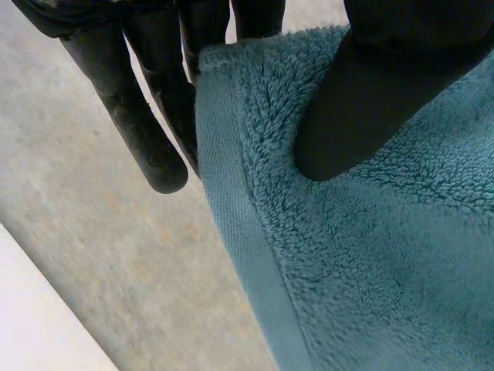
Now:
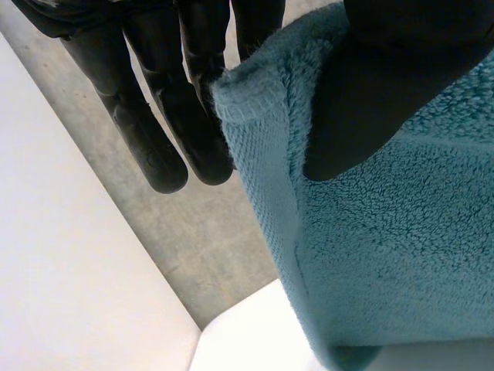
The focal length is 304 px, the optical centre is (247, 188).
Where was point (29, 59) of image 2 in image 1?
[20, 233]
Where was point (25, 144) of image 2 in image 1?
[25, 332]
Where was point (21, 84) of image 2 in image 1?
[16, 263]
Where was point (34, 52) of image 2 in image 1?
[24, 226]
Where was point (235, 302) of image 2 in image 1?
out of view
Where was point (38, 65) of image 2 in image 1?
[29, 237]
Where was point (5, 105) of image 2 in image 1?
[5, 297]
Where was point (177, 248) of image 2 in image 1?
out of view
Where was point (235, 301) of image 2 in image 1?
out of view
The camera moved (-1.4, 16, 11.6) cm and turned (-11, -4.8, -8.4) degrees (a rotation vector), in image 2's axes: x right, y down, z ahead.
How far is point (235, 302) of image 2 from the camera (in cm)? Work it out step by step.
In image 1: out of view, so can't triangulate
Depth by eye ≈ 64.7 cm
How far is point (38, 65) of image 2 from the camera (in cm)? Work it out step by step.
In image 1: (29, 237)
Lens distortion: small
Corrected for the turn = (29, 237) rotated by (11, 4.8, 8.4) degrees = (66, 149)
Shift in y = 149 − 65 = 84 px
Pixels from centre = 149 − 188 = -39 px
Depth = (focal length × move down − pixels from centre × move ahead) ÷ shift = (304 × 16 − (-39) × 11.6) ÷ 84 = (4864 − (-452.4)) ÷ 84 = 5316.4 ÷ 84 = 63.3 cm
